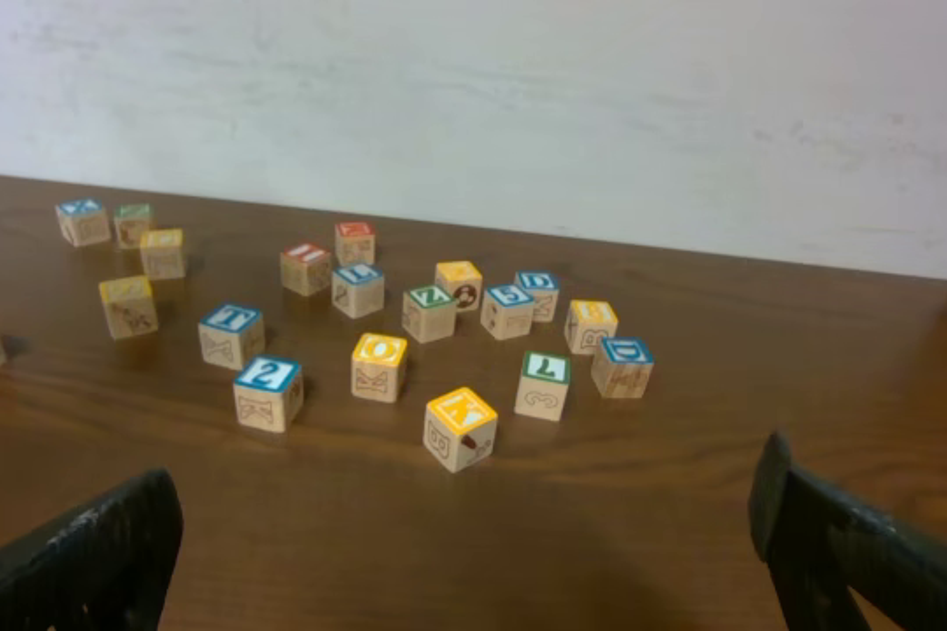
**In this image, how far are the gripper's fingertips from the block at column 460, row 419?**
21.6 centimeters

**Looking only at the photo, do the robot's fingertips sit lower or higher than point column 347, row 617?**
Higher

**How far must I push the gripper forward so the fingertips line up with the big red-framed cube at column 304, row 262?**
35.1 centimeters

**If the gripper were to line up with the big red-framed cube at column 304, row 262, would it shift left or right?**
Left

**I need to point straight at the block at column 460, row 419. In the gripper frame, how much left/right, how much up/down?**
0.2 centimeters to the left, then 11.0 centimeters down

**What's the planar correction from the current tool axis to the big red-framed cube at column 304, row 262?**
12.6 centimeters to the left, then 7.8 centimeters down

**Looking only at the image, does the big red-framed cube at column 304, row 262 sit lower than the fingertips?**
No

